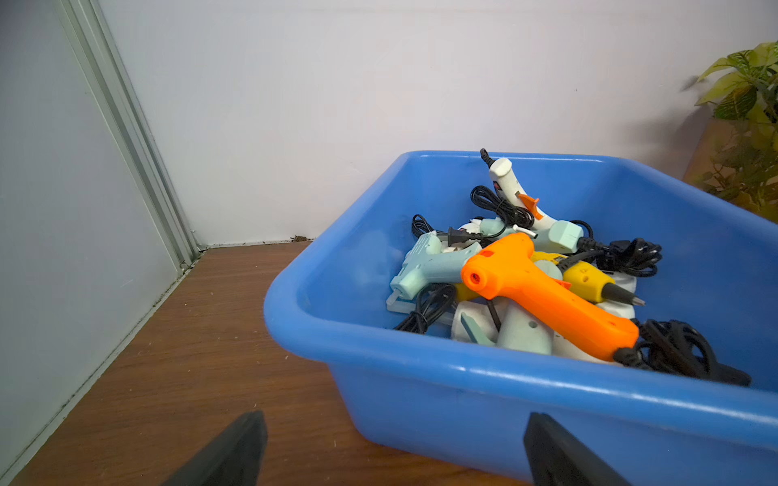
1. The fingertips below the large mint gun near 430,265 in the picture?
Yes.
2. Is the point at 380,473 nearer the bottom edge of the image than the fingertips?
Yes.
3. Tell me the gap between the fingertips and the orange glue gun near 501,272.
~14.5 cm.
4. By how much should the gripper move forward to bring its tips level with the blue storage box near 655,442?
~0.8 cm.
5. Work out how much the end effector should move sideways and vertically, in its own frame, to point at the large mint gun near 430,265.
Right: 4.3 cm, down: 4.2 cm.
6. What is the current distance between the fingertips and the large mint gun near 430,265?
~19.6 cm.
